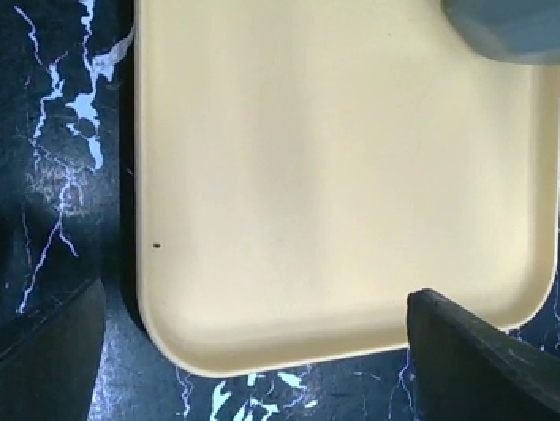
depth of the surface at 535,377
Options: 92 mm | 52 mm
92 mm
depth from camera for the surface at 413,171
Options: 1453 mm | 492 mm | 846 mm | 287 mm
287 mm
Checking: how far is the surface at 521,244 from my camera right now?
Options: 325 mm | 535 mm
325 mm
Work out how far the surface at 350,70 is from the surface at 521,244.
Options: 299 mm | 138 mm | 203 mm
138 mm
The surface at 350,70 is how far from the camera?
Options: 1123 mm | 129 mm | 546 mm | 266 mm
266 mm
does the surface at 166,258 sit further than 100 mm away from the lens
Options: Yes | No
Yes
